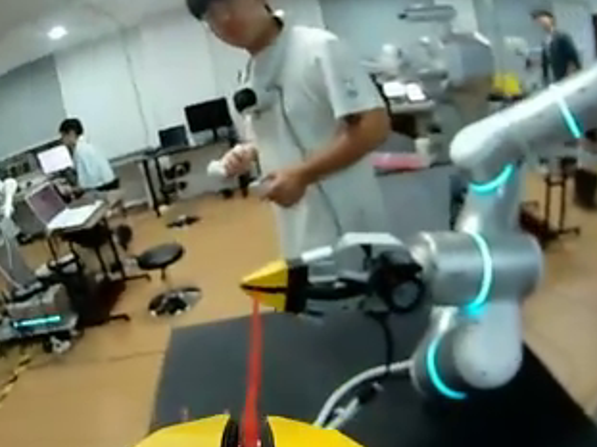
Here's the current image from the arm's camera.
Looking through the camera, the surface at 569,217 is about 2.7 m away.
The range from the camera to the surface at 27,376 is 2.0 m.
In this image, the depth of the surface at 47,398 is roughly 1.8 m.
Measured from the camera, the closer of the surface at 43,33 and the surface at 356,6 is the surface at 43,33.
Measured from the camera, the surface at 367,37 is 4.7 m away.
From the look of it, the surface at 523,323 is 1.8 m from the camera.
